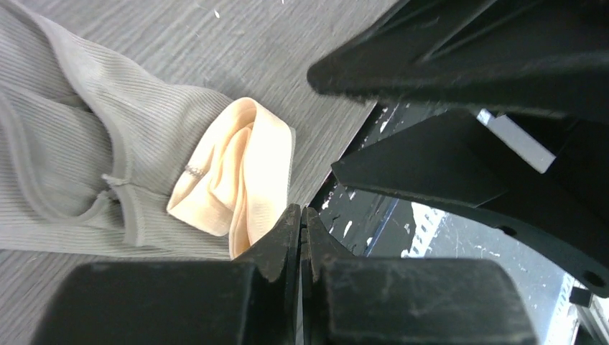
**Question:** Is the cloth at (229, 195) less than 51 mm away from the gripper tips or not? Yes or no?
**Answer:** yes

